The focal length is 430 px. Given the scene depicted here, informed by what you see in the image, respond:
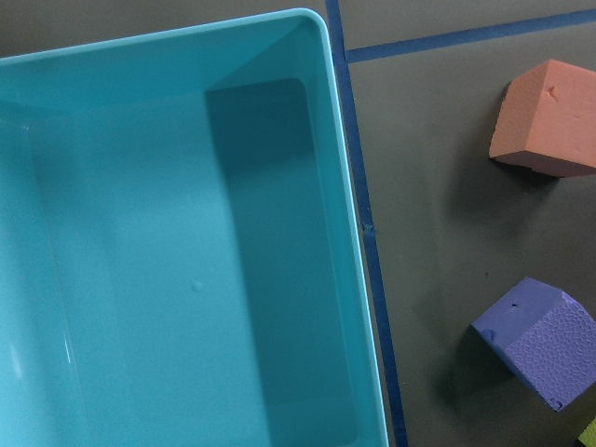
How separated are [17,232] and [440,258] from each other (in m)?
0.326

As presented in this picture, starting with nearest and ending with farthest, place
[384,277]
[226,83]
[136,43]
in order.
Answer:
1. [136,43]
2. [226,83]
3. [384,277]

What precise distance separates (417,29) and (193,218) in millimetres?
228

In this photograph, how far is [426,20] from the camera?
1.093 ft

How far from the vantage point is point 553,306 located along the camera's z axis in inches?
11.71

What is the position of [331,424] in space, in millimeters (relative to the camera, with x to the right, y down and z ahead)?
(27, 164, 359)

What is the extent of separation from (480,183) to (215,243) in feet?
0.706

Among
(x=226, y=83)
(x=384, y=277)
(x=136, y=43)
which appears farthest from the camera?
(x=384, y=277)

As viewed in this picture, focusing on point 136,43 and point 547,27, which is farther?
point 547,27

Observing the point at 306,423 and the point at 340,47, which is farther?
the point at 306,423

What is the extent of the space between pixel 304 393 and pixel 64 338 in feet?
0.654

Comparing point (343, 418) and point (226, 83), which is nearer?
point (226, 83)

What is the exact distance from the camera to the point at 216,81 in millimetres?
320

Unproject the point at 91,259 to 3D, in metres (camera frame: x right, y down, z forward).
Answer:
(-0.166, 0.027, 0.347)

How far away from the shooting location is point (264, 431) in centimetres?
35.9

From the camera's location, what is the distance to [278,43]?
0.266 meters

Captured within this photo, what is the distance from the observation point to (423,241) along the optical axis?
34.7cm

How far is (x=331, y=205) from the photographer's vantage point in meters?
0.313

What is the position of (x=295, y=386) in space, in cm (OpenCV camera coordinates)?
(-0.2, 13.1, 35.6)

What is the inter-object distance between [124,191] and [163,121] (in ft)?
0.207

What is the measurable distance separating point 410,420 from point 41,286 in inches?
12.40

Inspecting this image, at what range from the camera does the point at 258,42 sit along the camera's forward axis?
261 mm

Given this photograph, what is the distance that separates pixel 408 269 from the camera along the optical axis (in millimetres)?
349
